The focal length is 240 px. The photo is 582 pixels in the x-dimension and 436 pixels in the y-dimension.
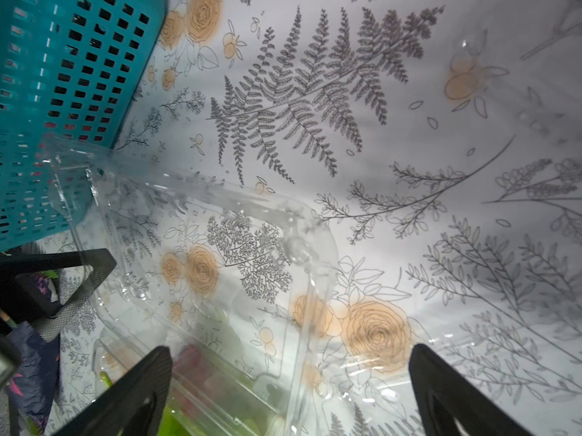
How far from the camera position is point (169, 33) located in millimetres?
215

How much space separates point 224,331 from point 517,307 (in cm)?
19.0

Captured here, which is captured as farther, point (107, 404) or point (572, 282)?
point (572, 282)

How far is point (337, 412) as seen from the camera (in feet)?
0.52

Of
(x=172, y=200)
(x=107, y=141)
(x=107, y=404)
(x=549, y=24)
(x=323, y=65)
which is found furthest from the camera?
(x=107, y=141)

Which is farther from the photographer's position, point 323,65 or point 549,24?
point 323,65

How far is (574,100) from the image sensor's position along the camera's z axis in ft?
0.33

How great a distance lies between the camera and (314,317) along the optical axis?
0.16m

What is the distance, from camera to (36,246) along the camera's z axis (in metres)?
0.40

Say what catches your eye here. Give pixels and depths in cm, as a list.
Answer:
- teal basket (10, 113): 17.8 cm

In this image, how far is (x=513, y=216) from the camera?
0.11 meters

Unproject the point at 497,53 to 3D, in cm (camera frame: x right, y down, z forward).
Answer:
(9.3, -6.9, 11.2)

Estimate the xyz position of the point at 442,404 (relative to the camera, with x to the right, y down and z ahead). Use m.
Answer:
(0.049, 0.056, 0.079)

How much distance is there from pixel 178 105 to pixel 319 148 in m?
0.14

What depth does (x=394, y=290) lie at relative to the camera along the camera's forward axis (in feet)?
0.45

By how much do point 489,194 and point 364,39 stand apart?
0.328 feet

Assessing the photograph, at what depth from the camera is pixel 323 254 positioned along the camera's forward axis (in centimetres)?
15.7

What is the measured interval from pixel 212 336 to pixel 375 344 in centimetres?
13.7
